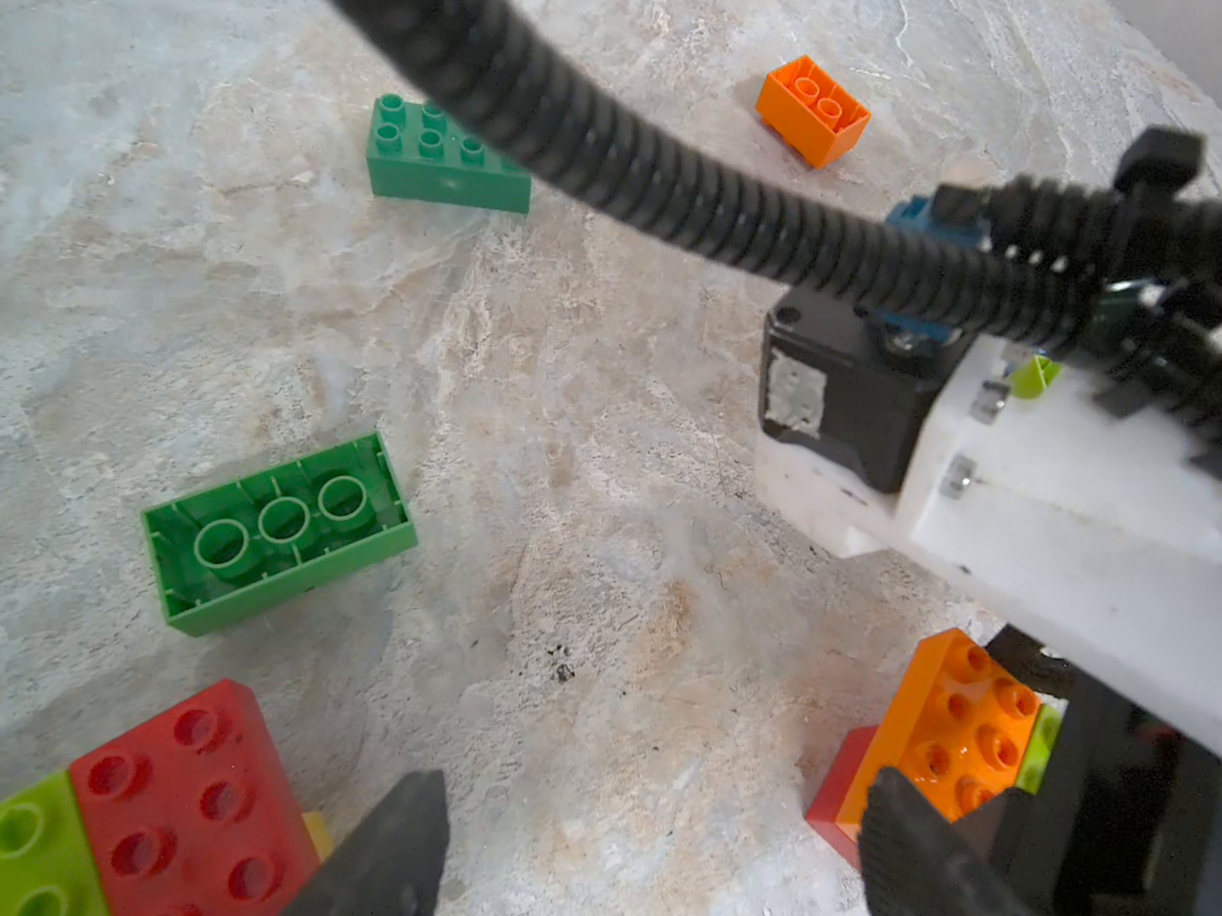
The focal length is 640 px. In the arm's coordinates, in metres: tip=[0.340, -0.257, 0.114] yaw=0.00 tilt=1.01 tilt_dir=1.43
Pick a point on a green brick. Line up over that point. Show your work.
Green brick: pixel (279, 532)
Going straight down, the gripper lands at: (575, 803)
Offset right in the picture ≈ -0.091 m
Offset up in the picture ≈ 0.063 m
Picture right, in the arm's axes = (cos(yaw), sin(yaw)) = (cos(0.00), sin(0.00)) = (1.000, 0.000)
Picture up, in the arm's axes = (-sin(yaw), cos(yaw)) = (0.000, 1.000)
Move = offset right × picture right + offset up × picture up = -0.091 × (1.000, 0.000) + 0.063 × (0.000, 1.000) = (-0.091, 0.063) m
Target = tip + move = (0.340, -0.257) + (-0.091, 0.063) = (0.249, -0.194) m
Distance to move = √((-0.091)² + 0.063²) = 0.111 m
Lined up already (within 0.02 m)? 0.111 ≥ 0.02, so no
